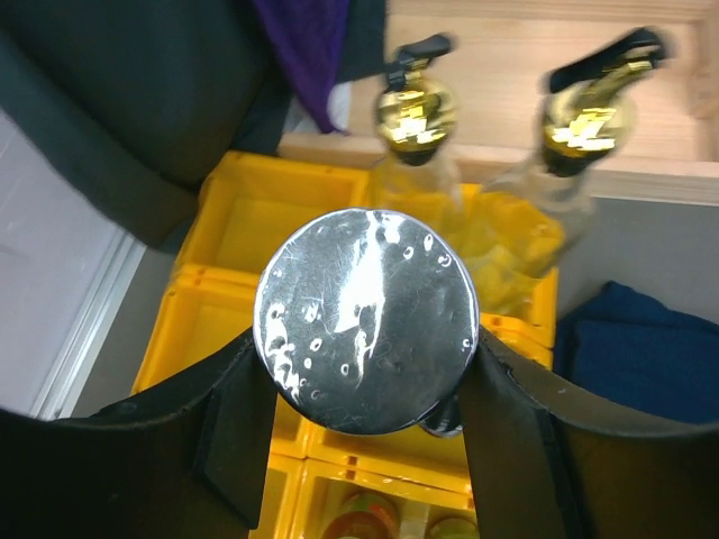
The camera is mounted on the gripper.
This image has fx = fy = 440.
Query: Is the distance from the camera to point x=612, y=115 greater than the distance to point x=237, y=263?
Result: no
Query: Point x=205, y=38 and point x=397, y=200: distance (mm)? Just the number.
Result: 159
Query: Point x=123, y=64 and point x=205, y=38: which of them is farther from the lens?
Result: point x=205, y=38
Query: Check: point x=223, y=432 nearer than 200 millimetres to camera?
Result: yes
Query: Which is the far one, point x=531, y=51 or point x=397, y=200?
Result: point x=531, y=51
